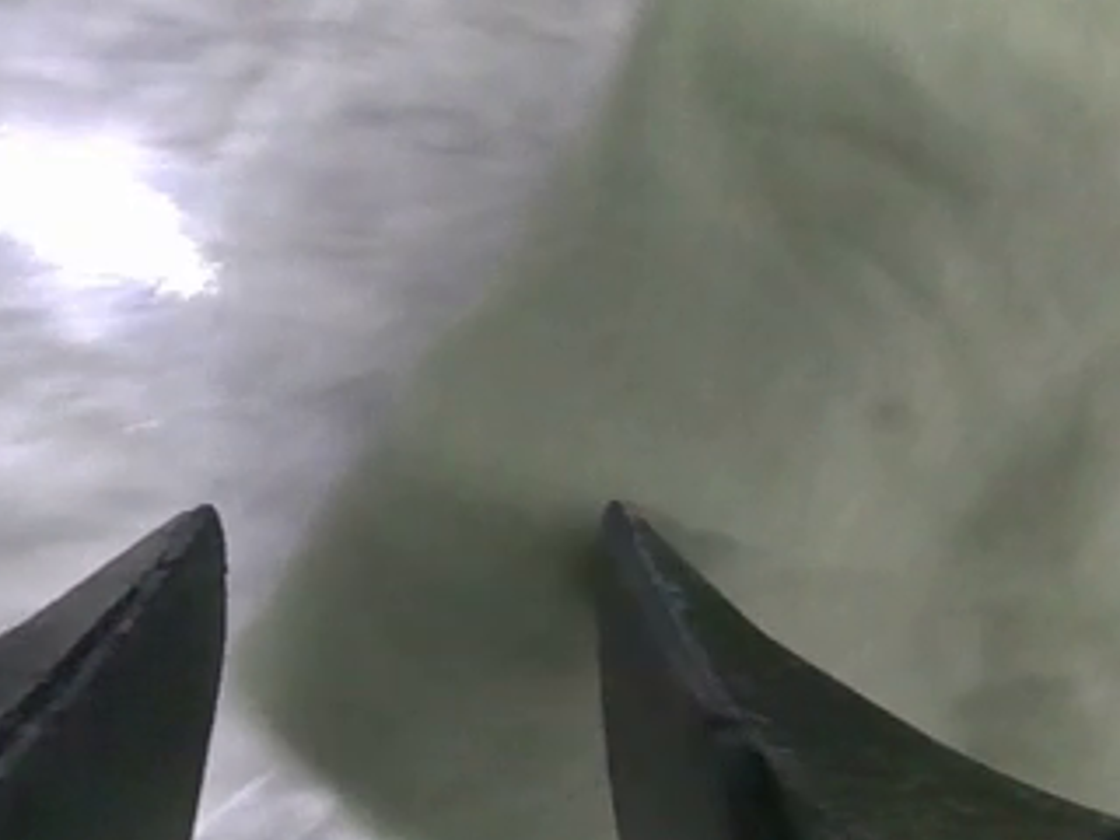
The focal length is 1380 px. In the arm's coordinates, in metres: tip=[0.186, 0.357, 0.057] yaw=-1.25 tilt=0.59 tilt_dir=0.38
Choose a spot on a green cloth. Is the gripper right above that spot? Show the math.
Green cloth: pixel (1037, 264)
Spot straight below the gripper: (431, 435)
Error right in the image ≈ 0.080 m
Error up in the image ≈ 0.024 m
Image right, in the arm's axes = (cos(yaw), sin(yaw)) = (cos(-1.25), sin(-1.25)) = (0.315, -0.949)
Image up, in the arm's axes = (-sin(yaw), cos(yaw)) = (0.949, 0.315)
Move = error right * image right + error up * image up = 0.080 * (0.315, -0.949) + 0.024 * (0.949, 0.315) = (0.048, -0.068) m
New position = tip + move = (0.186, 0.357) + (0.048, -0.068) = (0.234, 0.289) m
Length of the move = sqrt(0.048^2 + (-0.068)^2) = 0.083 m
Lined up (within 0.02 m)? 0.083 >= 0.02, so no
